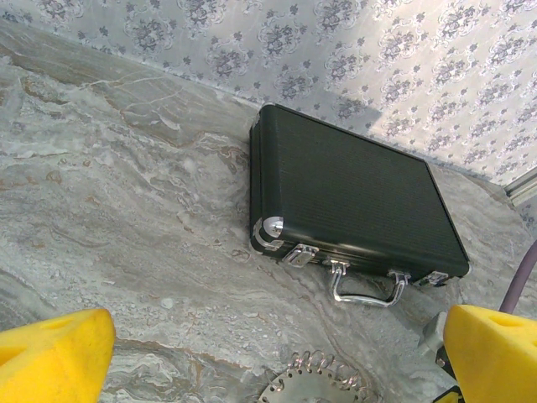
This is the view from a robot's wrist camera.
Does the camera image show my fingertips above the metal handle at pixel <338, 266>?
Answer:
No.
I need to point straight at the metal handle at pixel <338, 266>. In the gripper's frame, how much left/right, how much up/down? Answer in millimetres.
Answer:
It's 71 millimetres to the right and 156 millimetres down in the gripper's frame.
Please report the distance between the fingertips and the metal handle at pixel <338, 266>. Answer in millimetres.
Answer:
Around 294 millimetres, I'd say.
